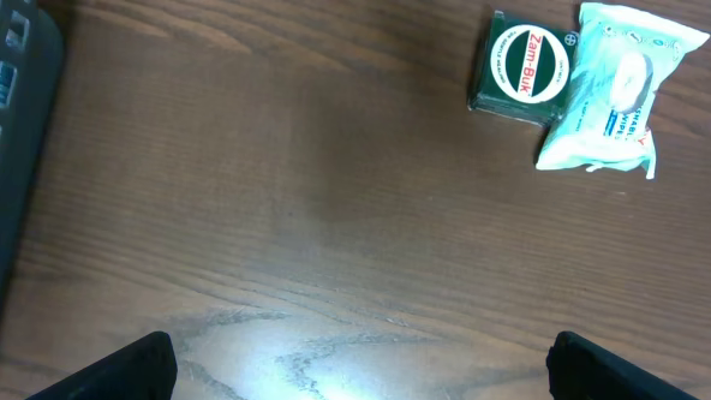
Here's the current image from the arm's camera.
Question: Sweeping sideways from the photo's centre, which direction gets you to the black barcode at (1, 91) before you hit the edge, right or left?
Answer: Left

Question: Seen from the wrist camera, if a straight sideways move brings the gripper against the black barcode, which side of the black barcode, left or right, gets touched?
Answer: Right

